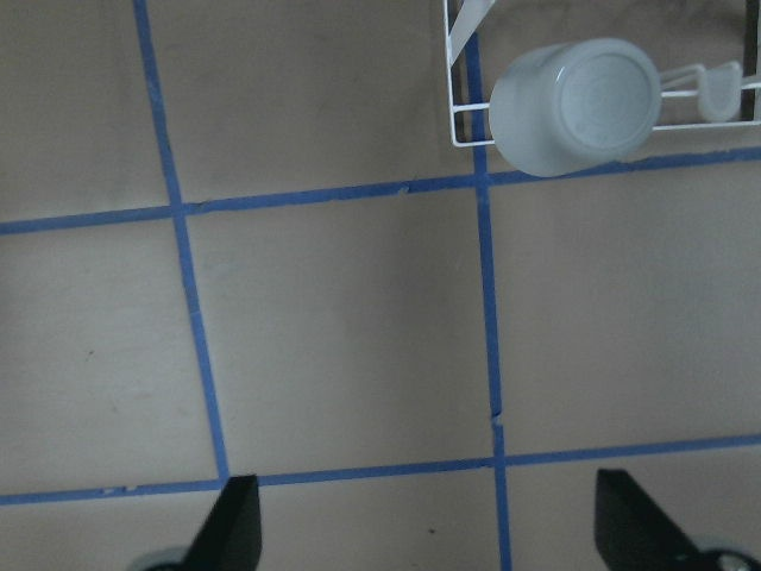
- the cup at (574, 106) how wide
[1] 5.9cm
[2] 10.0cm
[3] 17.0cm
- 1
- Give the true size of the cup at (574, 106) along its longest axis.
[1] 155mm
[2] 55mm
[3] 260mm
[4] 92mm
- 4
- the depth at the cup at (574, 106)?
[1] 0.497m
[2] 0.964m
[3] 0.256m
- 3
